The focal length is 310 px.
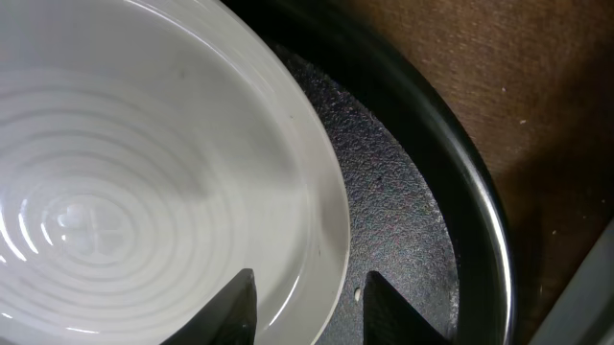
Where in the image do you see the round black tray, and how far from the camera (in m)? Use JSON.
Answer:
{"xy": [421, 192], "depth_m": 0.126}

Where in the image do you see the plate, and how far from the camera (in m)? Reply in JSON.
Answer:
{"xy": [144, 172], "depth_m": 0.112}

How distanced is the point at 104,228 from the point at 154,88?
0.059 m

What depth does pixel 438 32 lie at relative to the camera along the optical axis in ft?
0.365

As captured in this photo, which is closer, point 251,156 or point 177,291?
point 251,156

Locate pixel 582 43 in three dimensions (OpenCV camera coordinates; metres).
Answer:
(0.105, -0.048, 0.117)

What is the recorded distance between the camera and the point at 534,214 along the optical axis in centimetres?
13.9

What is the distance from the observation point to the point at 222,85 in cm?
10.0

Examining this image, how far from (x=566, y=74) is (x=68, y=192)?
0.193m

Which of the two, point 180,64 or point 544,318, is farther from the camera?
point 544,318

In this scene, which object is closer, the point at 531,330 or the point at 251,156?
the point at 251,156

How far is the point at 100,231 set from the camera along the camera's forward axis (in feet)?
0.389

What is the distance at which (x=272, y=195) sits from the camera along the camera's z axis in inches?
4.54

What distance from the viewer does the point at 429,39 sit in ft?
0.367

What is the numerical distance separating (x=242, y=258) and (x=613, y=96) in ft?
0.532

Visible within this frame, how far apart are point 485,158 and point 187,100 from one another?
11.9cm

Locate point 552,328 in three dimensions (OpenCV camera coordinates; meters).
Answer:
(0.120, 0.076, 0.149)

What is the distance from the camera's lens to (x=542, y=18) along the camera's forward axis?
0.113 meters

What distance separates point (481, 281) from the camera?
13.4 centimetres
